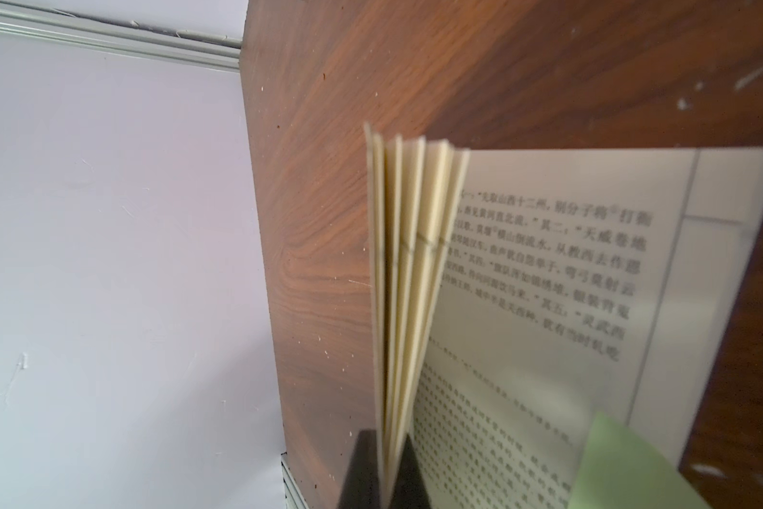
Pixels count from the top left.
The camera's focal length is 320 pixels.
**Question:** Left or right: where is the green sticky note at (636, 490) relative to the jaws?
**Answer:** right

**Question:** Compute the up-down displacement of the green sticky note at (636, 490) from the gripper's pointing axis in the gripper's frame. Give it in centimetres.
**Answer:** 1.1 down

